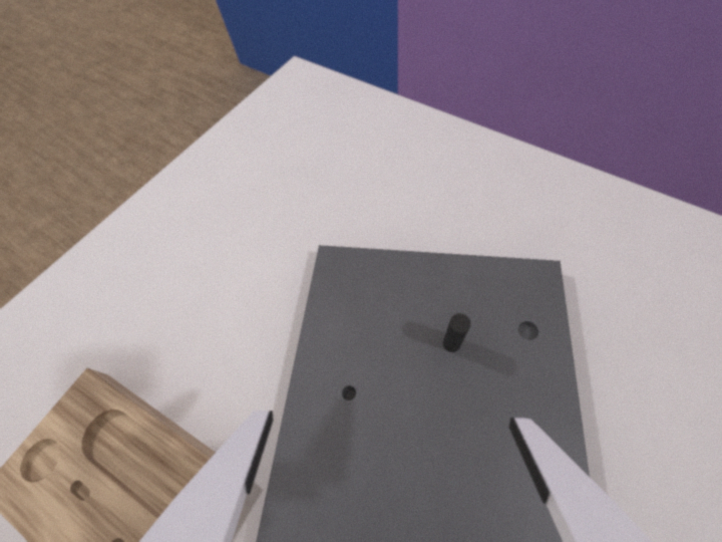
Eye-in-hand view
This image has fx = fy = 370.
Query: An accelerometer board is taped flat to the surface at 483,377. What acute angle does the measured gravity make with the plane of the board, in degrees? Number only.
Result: 90
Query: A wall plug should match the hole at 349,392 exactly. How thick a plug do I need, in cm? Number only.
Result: 1.0
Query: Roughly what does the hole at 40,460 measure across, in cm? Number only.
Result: 2.5
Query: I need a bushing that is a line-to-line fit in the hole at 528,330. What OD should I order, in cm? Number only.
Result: 1.3
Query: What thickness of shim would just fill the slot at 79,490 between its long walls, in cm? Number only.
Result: 0.7
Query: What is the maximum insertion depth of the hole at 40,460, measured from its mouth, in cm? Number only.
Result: 0.6
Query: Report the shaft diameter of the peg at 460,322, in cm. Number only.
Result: 1.2
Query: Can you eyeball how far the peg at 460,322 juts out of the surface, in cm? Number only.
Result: 4.1
